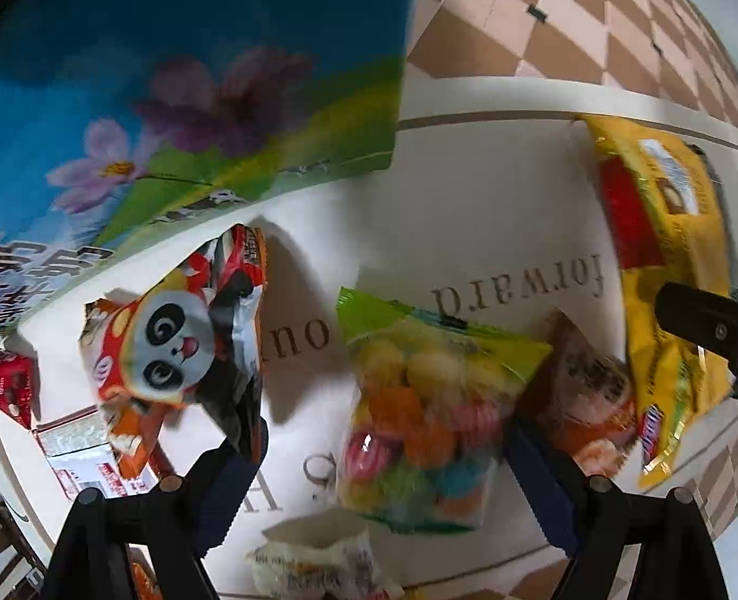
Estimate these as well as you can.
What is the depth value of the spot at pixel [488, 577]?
12.4 cm
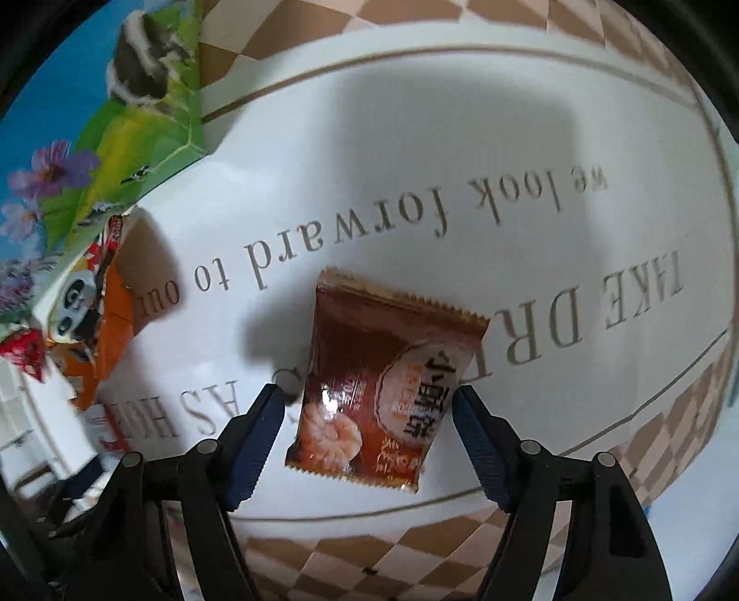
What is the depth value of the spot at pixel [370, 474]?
10.5 cm
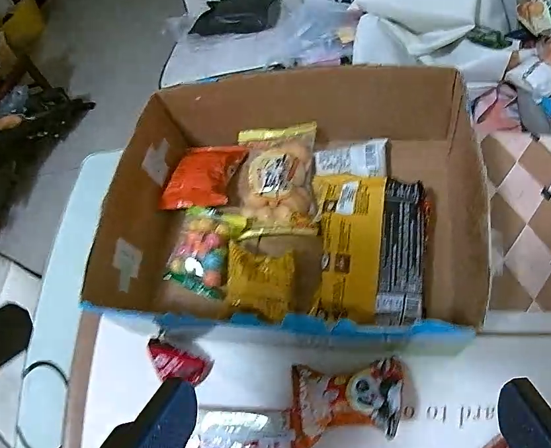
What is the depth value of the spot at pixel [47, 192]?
167.8 cm
